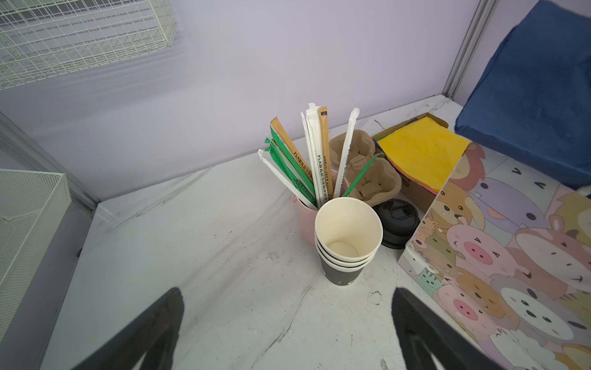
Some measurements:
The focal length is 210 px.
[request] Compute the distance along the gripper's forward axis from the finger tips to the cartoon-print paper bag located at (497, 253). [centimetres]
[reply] 9.5 cm
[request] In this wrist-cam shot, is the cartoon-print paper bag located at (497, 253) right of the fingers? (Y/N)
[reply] Y
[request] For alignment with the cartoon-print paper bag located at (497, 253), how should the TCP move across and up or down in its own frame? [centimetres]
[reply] 21.0 cm to the right, 6.7 cm down
